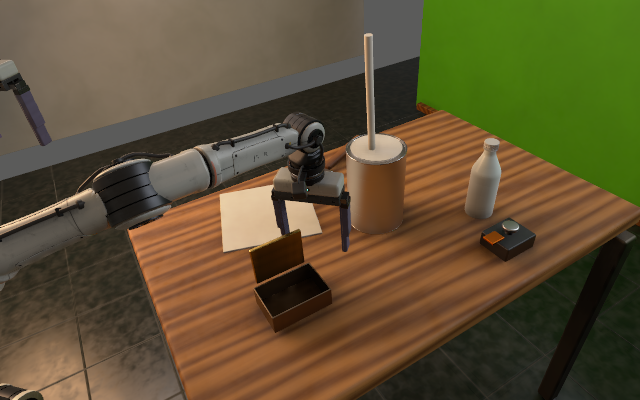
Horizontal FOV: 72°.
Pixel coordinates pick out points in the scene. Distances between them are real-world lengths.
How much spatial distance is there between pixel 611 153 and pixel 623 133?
120mm

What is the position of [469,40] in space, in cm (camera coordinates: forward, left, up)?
(266.6, -91.1, 97.2)

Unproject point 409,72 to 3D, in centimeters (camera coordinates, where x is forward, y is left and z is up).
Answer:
(385.8, -78.9, 112.4)

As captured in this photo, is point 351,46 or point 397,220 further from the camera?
point 351,46

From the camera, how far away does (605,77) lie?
2.05m

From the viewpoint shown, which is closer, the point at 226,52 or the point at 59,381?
the point at 59,381

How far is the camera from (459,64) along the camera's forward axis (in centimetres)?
280.4

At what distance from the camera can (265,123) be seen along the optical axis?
3.26m

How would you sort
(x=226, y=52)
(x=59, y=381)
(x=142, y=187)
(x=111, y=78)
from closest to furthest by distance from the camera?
(x=142, y=187) → (x=59, y=381) → (x=111, y=78) → (x=226, y=52)

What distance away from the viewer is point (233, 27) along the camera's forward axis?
3.51 m

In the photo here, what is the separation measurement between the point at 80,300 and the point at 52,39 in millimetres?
1941

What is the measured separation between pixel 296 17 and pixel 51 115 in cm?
206.5

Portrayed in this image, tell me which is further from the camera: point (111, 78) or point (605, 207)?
point (111, 78)

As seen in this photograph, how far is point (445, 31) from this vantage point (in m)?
2.81

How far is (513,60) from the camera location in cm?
244.8

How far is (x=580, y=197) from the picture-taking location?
1.11 m

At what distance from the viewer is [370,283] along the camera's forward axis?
3.039ft

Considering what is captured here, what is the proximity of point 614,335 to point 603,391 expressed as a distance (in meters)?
0.27

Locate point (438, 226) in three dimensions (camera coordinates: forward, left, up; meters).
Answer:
(1.056, -0.286, -0.064)

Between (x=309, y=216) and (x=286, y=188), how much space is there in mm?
291

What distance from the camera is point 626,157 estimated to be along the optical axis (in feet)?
6.88

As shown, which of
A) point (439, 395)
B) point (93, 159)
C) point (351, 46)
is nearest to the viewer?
point (439, 395)

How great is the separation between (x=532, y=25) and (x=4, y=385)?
104.47 inches
